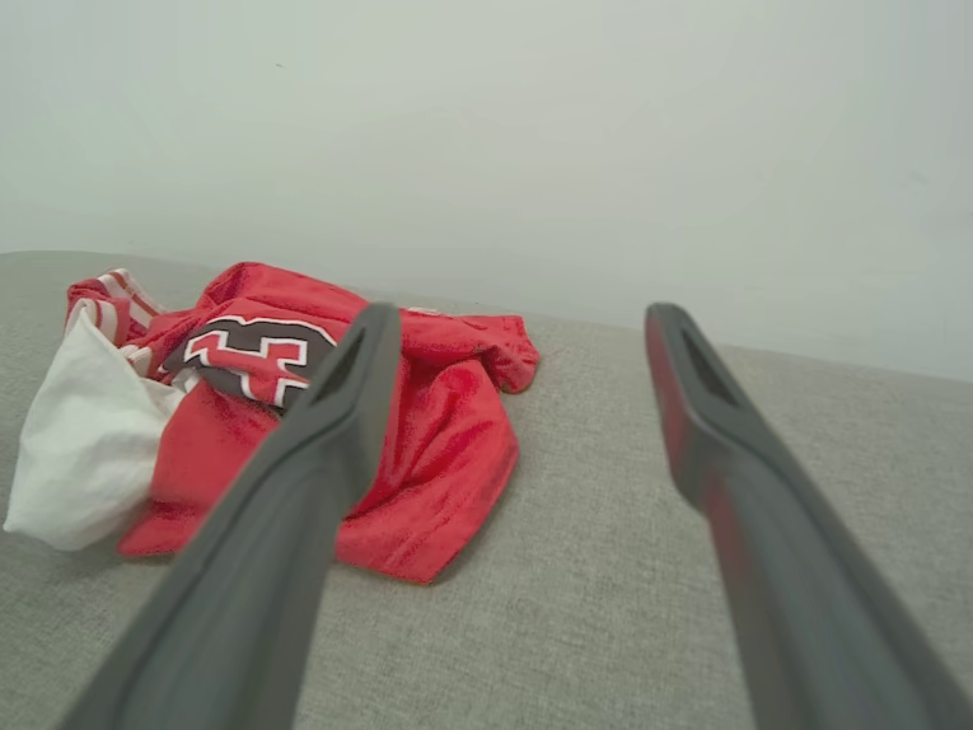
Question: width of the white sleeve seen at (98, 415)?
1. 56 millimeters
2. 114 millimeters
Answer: 1. 56 millimeters

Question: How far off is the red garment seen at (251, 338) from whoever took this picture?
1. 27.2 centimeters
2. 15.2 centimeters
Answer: 1. 27.2 centimeters

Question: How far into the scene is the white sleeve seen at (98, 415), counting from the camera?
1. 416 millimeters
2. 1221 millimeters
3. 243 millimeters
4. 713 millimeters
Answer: 3. 243 millimeters

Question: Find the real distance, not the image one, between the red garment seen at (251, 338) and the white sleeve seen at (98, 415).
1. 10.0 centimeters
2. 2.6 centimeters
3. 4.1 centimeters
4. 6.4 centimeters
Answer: 4. 6.4 centimeters

